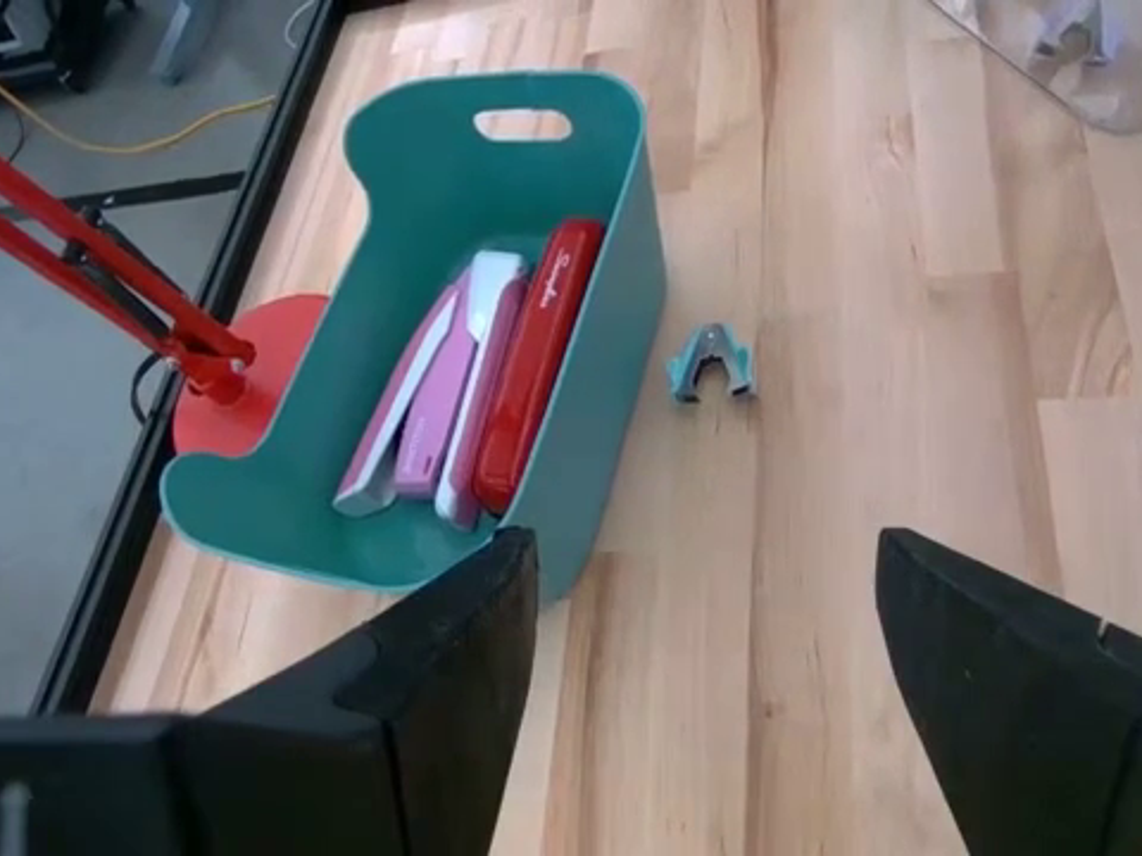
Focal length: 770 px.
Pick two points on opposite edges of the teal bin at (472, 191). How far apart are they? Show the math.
Physical span ≈ 28.8 cm
Opposite edges: (355, 587), (506, 73)
Span in pixels = sqrt((506 - 355)^2 + (587 - 73)^2) = 536 px
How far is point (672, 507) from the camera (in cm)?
40.3
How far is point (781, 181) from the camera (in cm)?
48.3
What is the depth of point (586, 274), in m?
0.41
